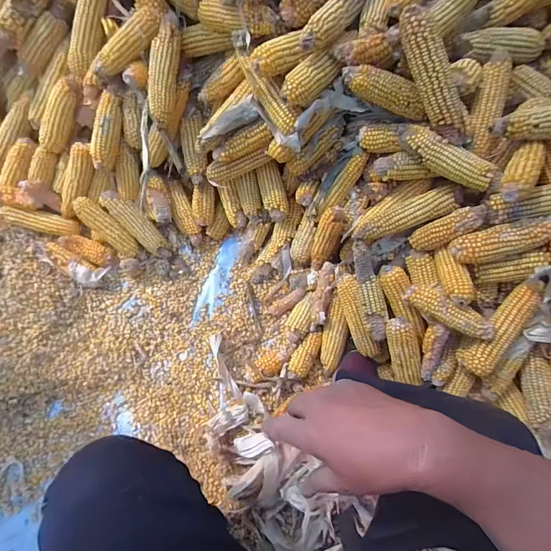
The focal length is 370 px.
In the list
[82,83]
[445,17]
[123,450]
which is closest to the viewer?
[123,450]

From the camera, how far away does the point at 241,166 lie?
0.74m

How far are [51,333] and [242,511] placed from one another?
532 mm

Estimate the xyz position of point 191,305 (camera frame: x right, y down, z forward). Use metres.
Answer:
(-0.191, 0.067, 0.849)

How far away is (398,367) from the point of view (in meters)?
0.69

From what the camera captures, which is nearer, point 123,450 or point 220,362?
point 123,450

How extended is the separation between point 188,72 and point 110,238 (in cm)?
37.6

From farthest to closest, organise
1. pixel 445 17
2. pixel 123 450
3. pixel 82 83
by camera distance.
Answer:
pixel 82 83, pixel 445 17, pixel 123 450

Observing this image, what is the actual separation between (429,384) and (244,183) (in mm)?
546

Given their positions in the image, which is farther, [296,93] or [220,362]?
[220,362]

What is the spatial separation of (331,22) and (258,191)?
0.33 metres

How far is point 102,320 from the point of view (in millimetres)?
835

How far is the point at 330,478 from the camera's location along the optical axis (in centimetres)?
31.4

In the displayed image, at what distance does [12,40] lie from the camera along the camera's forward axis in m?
0.72

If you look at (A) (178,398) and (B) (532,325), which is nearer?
(B) (532,325)

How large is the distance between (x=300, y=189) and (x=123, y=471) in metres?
0.55

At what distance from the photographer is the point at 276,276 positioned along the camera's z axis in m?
0.84

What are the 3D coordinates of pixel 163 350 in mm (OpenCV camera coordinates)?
(-248, 166, 826)

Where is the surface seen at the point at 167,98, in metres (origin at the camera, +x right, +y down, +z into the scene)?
(-0.202, -0.329, 0.696)

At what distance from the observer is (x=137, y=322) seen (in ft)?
2.75

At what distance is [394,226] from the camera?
647 millimetres

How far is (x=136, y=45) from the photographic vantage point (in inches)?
26.67

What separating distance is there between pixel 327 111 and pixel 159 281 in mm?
510
